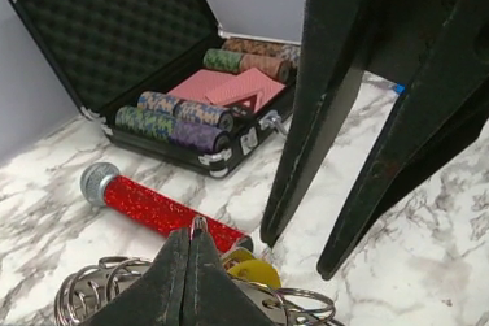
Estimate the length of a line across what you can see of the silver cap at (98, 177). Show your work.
Real span ≈ 4.8 cm
Opposite edges: (88, 201), (105, 163)
Apparent span = √((105 − 88)² + (201 − 163)²) = 42 px
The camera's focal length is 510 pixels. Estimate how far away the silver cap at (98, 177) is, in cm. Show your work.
Depth = focal length × real span / apparent span = 510 × 4.8 / 42 = 58.3 cm
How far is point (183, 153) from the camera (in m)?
0.618
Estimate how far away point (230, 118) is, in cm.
65.0
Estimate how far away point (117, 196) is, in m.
0.561
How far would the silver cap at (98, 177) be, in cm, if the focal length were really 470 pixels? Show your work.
Depth = focal length × real span / apparent span = 470 × 4.8 / 42 = 53.7 cm
